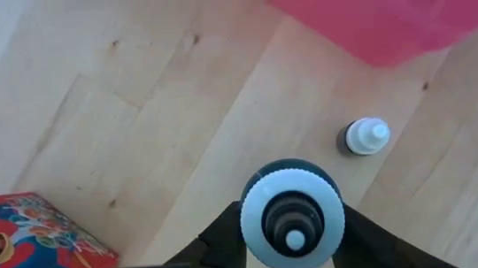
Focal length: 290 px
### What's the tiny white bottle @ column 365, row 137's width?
2.0 cm.

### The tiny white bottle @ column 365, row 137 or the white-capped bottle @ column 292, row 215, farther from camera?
The tiny white bottle.

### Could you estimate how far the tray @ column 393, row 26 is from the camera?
11.6 cm.

